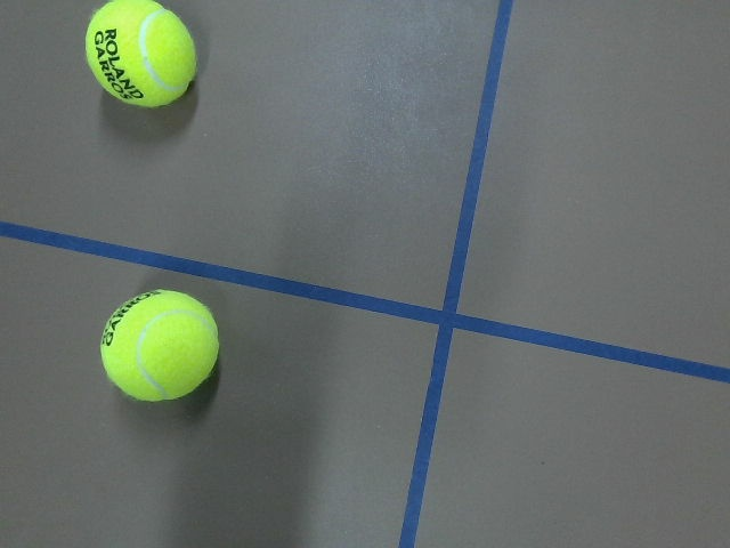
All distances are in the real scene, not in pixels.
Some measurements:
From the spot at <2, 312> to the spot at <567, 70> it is 44.6 centimetres.
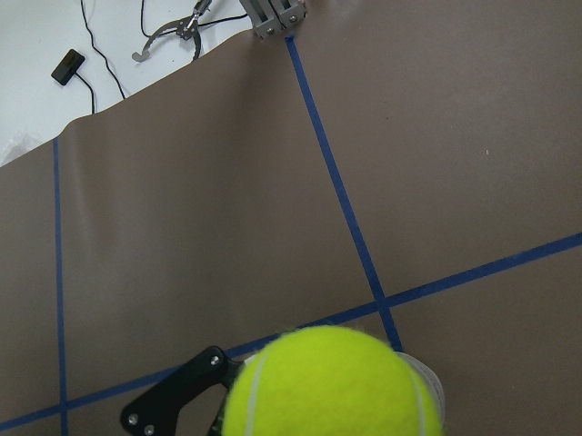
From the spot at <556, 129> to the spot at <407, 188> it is 14.5 centimetres.
